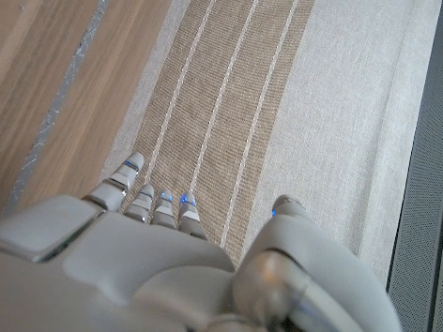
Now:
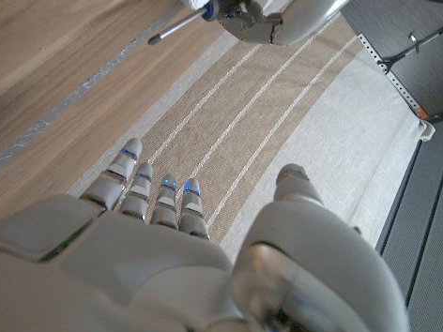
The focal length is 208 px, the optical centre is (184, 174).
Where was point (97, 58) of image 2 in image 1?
[81, 12]
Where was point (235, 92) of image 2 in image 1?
[227, 16]
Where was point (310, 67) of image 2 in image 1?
out of view
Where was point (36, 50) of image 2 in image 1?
[16, 10]
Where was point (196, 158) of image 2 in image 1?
[209, 105]
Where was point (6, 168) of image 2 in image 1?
[36, 173]
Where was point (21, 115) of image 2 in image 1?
[29, 107]
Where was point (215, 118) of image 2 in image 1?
[215, 54]
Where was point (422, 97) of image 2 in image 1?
out of view
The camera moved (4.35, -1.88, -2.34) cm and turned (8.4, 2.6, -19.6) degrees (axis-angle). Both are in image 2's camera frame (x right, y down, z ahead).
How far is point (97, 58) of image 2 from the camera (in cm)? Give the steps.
In image 1: (81, 12)
Lens distortion: small, but non-square pixels can throw off triangulation
Estimated depth ~ 25.6 cm
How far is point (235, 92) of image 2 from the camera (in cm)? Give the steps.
In image 1: (227, 16)
Lens distortion: small, but non-square pixels can throw off triangulation
Estimated depth ~ 63.2 cm
